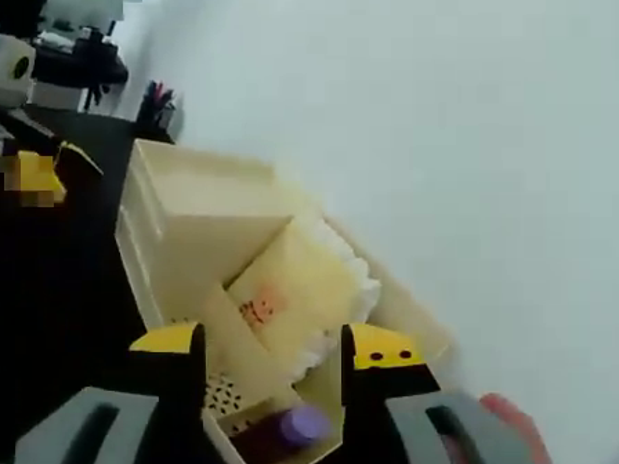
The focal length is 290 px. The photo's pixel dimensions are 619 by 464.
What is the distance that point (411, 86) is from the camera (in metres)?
0.302

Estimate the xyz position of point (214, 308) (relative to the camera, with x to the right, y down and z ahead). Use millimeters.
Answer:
(-96, 82, 286)

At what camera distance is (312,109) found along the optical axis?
39.5 centimetres

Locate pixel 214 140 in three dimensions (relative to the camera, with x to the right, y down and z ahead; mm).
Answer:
(-191, -185, 550)

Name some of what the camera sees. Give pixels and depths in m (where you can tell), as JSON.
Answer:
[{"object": "organizer", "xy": [191, 227], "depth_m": 0.234}, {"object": "pen cup", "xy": [159, 116], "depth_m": 0.599}, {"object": "open drawer", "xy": [315, 448]}, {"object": "bottle", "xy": [288, 428], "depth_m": 0.165}, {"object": "yellow packet", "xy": [281, 296], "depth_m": 0.286}]

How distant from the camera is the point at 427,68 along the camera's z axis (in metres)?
0.285

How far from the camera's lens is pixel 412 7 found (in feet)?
0.925

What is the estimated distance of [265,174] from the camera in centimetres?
41.6

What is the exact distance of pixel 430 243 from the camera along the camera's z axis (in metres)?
0.302

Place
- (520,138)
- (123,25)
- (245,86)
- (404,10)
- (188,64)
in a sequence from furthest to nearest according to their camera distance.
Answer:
(123,25)
(188,64)
(245,86)
(404,10)
(520,138)

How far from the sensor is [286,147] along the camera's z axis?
0.429 meters

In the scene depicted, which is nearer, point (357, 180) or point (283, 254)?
point (283, 254)

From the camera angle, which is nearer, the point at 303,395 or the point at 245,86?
the point at 303,395

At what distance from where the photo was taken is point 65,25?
4.161 ft

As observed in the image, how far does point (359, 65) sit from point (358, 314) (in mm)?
307

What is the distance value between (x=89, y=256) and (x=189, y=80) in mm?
547

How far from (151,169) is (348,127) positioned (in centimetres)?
24.6

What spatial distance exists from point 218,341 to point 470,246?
27.5cm
